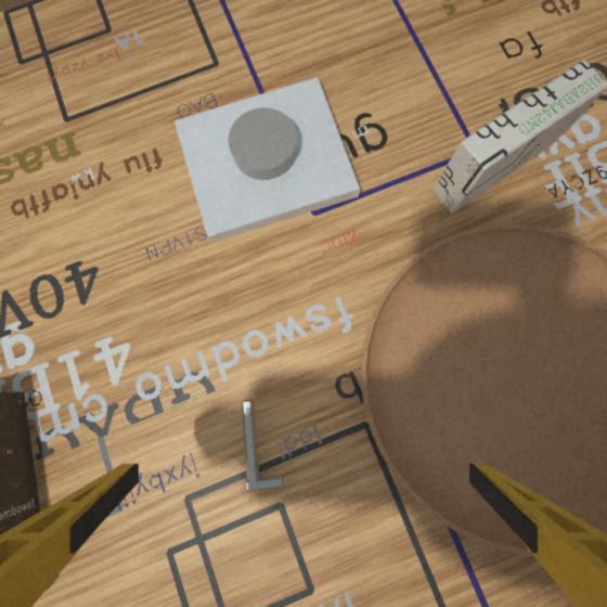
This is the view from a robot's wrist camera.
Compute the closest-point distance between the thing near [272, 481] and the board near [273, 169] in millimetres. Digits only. 75
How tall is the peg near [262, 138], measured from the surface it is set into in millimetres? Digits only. 9
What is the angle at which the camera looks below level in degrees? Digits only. 78
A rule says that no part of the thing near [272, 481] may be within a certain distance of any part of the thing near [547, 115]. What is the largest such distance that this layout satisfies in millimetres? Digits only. 125
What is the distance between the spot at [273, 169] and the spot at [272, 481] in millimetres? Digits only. 134
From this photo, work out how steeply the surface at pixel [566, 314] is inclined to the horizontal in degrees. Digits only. 0
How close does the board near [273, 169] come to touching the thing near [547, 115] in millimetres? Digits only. 35
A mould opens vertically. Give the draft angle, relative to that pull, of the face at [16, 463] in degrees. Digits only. 0
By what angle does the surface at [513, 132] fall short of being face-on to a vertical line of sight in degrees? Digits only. 0
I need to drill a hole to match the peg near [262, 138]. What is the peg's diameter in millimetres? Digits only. 31
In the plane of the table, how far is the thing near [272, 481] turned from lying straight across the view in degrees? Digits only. 84
